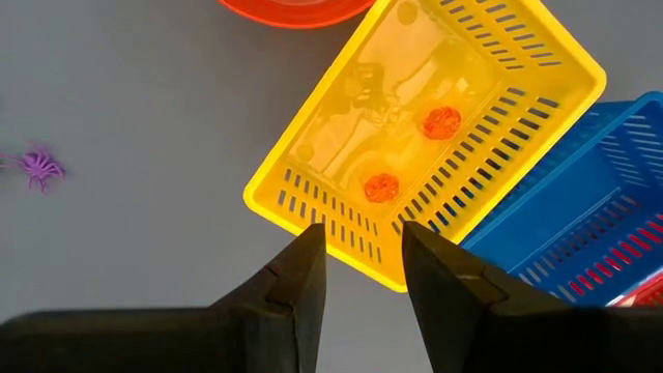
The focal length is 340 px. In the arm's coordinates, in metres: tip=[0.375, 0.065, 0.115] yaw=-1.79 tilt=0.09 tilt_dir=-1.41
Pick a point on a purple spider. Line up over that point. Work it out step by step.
Purple spider: at (35, 162)
Where the gripper would land: (331, 158)
Error right in the image ≈ -0.182 m
Error up in the image ≈ 0.002 m
Image right, in the arm's axes = (cos(yaw), sin(yaw)) = (cos(-1.79), sin(-1.79)) = (-0.217, -0.976)
Image up, in the arm's axes = (-sin(yaw), cos(yaw)) = (0.976, -0.217)
Move = error right × image right + error up × image up = -0.182 × (-0.217, -0.976) + 0.002 × (0.976, -0.217) = (0.041, 0.177) m
New position = tip + move = (0.375, 0.065) + (0.041, 0.177) = (0.416, 0.242) m
Length of the move = √(0.041² + 0.177²) = 0.182 m
Lined up before the move (within 0.02 m)? 0.182 ≥ 0.02, so no
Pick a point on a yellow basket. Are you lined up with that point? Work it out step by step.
Yellow basket: at (482, 57)
Where the gripper would land: (331, 158)
Error right in the image ≈ 0.092 m
Error up in the image ≈ 0.061 m
Image right, in the arm's axes = (cos(yaw), sin(yaw)) = (cos(-1.79), sin(-1.79)) = (-0.217, -0.976)
Image up, in the arm's axes = (-sin(yaw), cos(yaw)) = (0.976, -0.217)
Move = error right × image right + error up × image up = 0.092 × (-0.217, -0.976) + 0.061 × (0.976, -0.217) = (0.040, -0.103) m
New position = tip + move = (0.375, 0.065) + (0.040, -0.103) = (0.415, -0.038) m
Length of the move = √(0.040² + (-0.103)²) = 0.110 m
Lined up (within 0.02 m)? 0.110 ≥ 0.02, so no
